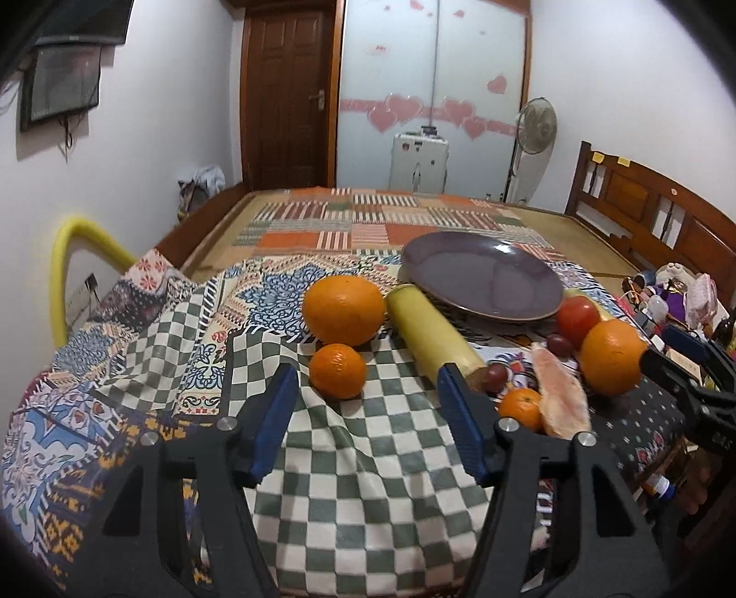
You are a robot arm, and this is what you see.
Q: If you stretched a string from the point at (492, 436) straight to the point at (353, 79), how long would it be, in cm? Roughly is fine. Write numbers in words.
A: two hundred twenty-two centimetres
Q: If you stretched a string from the point at (168, 426) straight to the point at (428, 150), how long would it be, in cm? Roughly is fine. Write numbers in words.
A: one hundred eighty-four centimetres
Q: If you stretched a string from the point at (488, 196) straight to the point at (355, 146), how long would it be, in cm? Roughly is fine. Write numbers in words.
A: one hundred sixteen centimetres
Q: Work out whether the point at (206, 365) or the point at (492, 436) is the more distant one.
A: the point at (206, 365)
Q: Estimate how far from the lens the point at (488, 196) is. (in cm) Roughly is fine. Write numbers in words.
A: two hundred fourteen centimetres
